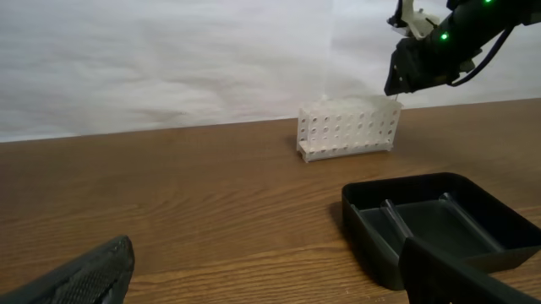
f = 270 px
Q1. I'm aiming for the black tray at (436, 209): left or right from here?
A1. right

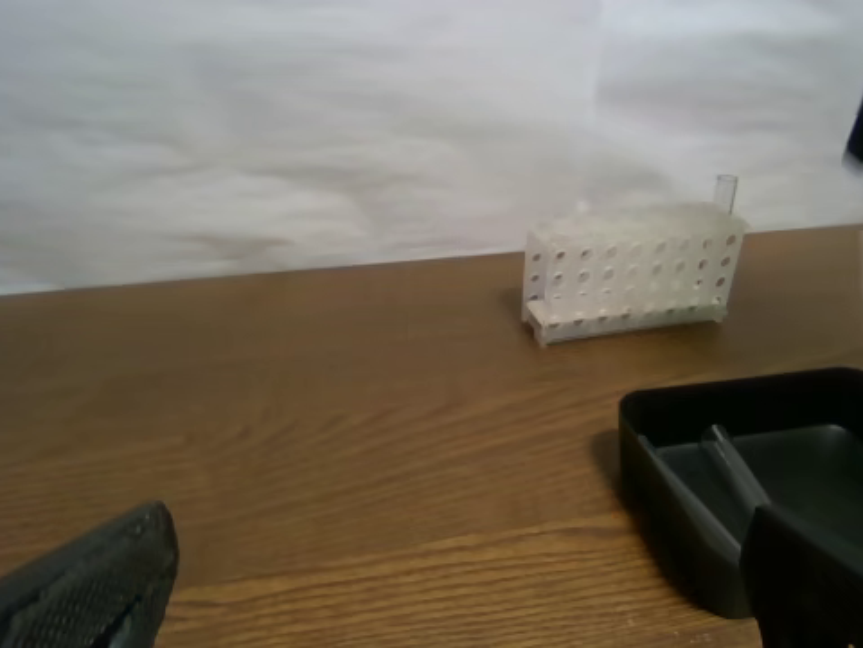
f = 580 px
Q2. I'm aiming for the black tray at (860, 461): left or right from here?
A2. right

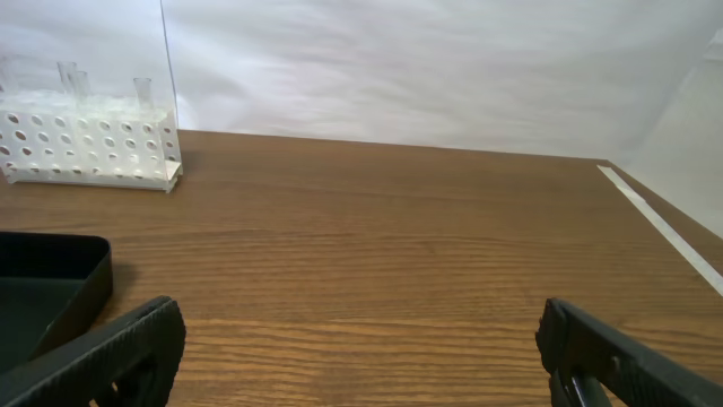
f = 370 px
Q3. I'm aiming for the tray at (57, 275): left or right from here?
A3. left

